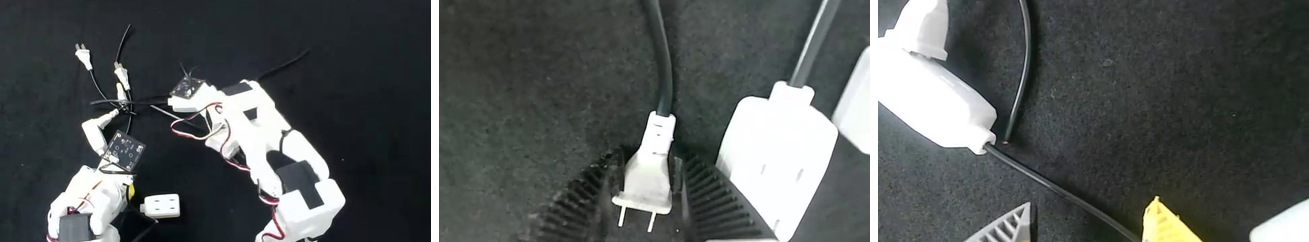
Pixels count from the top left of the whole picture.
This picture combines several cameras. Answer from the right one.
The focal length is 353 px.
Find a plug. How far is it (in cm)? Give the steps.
Position in the image: (928, 15)
Edges: (901, 14), (948, 18)
Size in pixels = sqrt((948 - 901)^2 + (18 - 14)^2) = 47 px
Real size ≈ 1.7 cm
Depth = focal length * real size / size in pixels = 353 * 1.7 / 47 = 12.8 cm
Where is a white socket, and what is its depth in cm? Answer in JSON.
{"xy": [928, 98], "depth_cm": 12.8}
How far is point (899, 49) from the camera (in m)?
0.133
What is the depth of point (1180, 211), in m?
0.125
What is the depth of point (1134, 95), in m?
0.132
